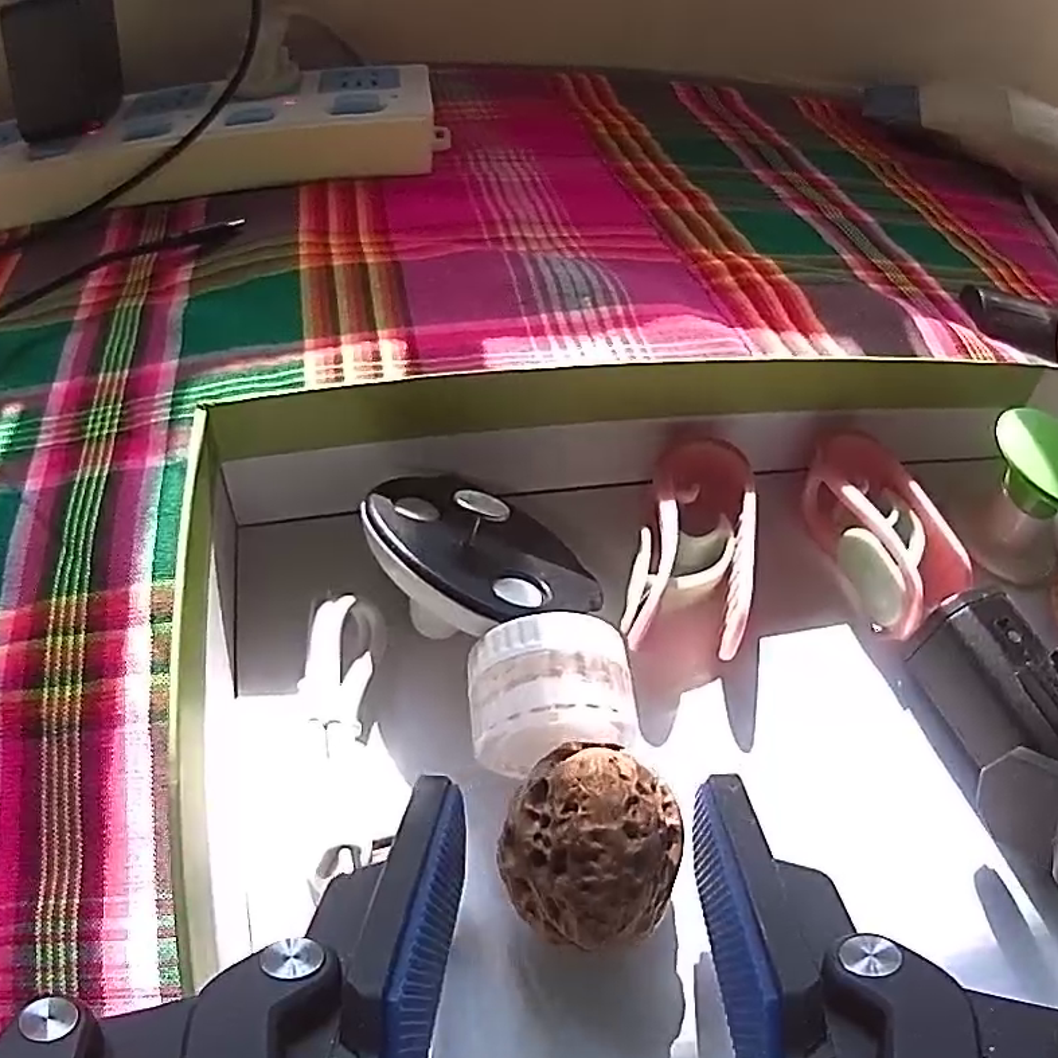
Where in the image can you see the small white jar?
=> (551, 678)
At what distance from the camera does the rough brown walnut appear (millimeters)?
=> I'd say 111 mm.
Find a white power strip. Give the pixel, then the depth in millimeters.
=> (148, 147), 248 mm
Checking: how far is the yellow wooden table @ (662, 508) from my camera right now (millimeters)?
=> I can't tell, because I don't see any yellow wooden table.
